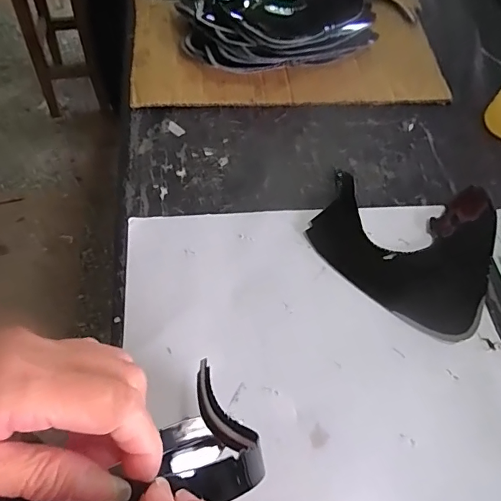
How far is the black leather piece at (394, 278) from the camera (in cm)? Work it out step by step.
Edges: (305, 236), (496, 236)
Real size ≈ 18.1 cm
Apparent size = 496 - 305 = 191 px
Focal length ≈ 460 px
Depth = focal length * real size / apparent size = 460 * 18.1 / 191 = 43.6 cm
